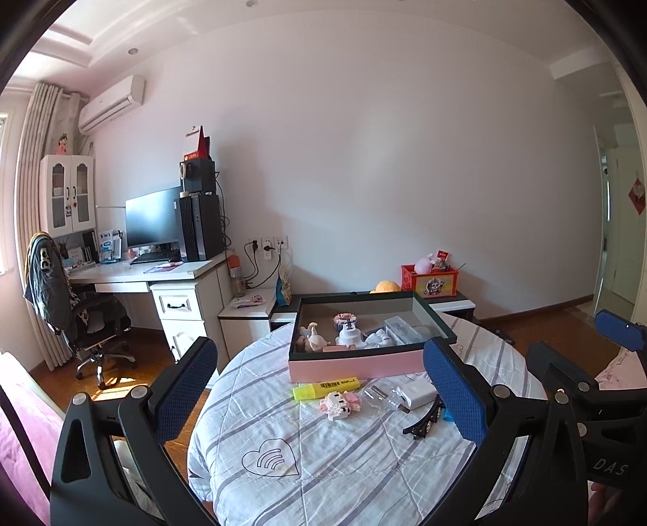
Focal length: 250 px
Tell me which of the spot at pixel (259, 266) and the spot at pixel (348, 333) is more distant from the lens.
1. the spot at pixel (259, 266) 2. the spot at pixel (348, 333)
Answer: 1
How far into the scene is the spot at pixel (155, 212), counting from the camera?
1. 137 cm 2. 64 cm 3. 30 cm 4. 295 cm
Answer: 1
What is the depth value of the spot at pixel (468, 127)?
1. 63 cm 2. 132 cm
Answer: 2
What's the depth to the spot at pixel (399, 266)?
1. 437 cm 2. 156 cm 3. 730 cm 4. 261 cm
Answer: 2
Can you measure the spot at pixel (468, 127) to the spot at pixel (505, 121)?
1. 21 cm 2. 42 cm 3. 84 cm 4. 168 cm
Answer: 2
Estimate depth: the spot at pixel (510, 186).
1. 140 cm 2. 263 cm 3. 74 cm
Answer: 1
what depth is the spot at pixel (505, 121) at
1. 85 cm 2. 128 cm
Answer: 2
